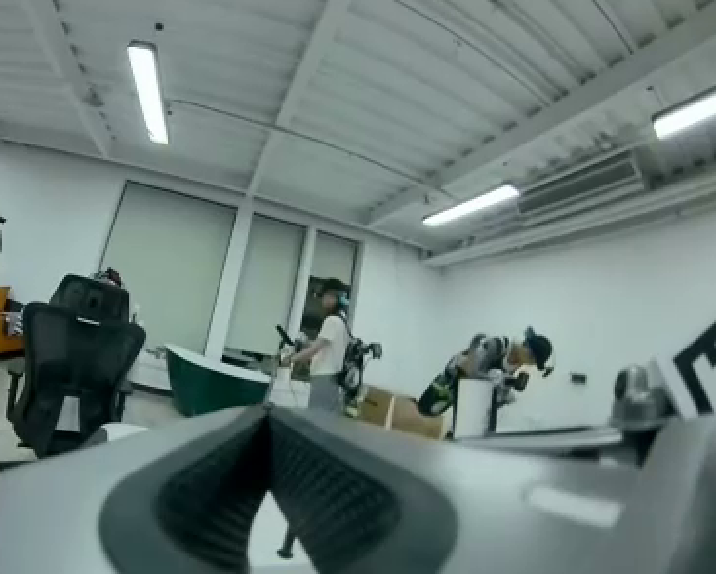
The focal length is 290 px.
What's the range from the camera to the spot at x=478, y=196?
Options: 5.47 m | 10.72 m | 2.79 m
2.79 m
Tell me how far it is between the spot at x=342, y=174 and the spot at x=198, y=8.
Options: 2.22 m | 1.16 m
2.22 m
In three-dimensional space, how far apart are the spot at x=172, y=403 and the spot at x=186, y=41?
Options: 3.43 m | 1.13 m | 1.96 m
3.43 m
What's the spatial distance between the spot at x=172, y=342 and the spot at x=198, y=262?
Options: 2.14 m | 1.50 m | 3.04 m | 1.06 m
1.06 m
